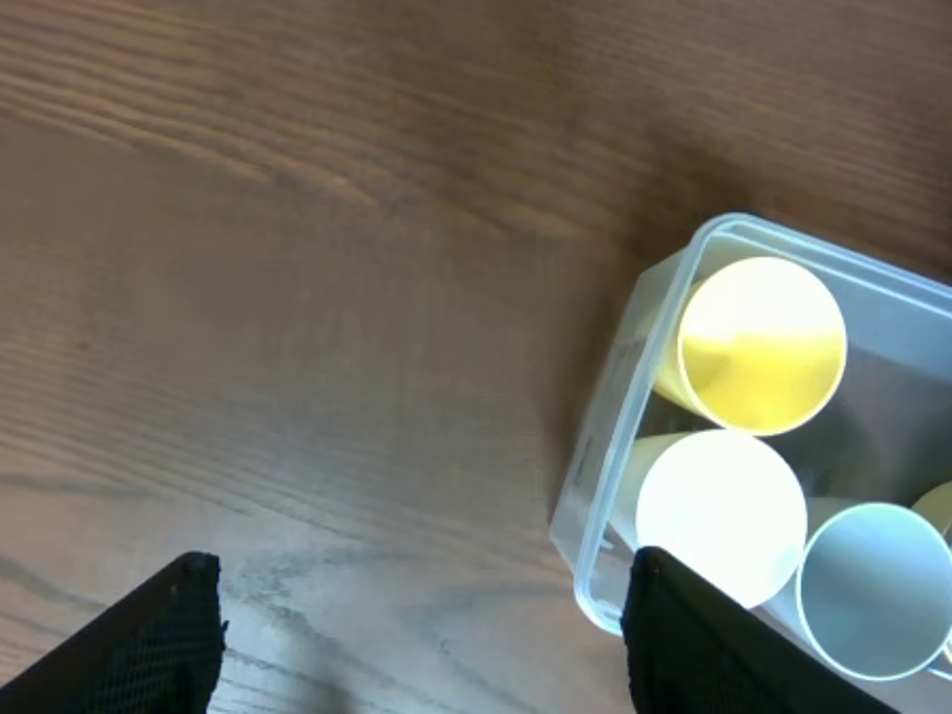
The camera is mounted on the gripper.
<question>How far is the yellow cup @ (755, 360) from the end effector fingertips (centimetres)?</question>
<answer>Roughly 28.6 centimetres</answer>
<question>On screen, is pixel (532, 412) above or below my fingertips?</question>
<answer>Above</answer>
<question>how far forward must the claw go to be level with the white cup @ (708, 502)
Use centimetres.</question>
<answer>Roughly 16.5 centimetres</answer>
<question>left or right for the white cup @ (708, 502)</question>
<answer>Right</answer>
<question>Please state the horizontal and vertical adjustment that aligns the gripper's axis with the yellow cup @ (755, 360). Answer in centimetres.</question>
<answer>16.5 centimetres right, 8.0 centimetres down</answer>
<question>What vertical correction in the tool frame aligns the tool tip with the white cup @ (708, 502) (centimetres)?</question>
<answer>12.1 centimetres down</answer>
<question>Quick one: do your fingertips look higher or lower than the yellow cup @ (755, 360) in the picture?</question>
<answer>Lower</answer>
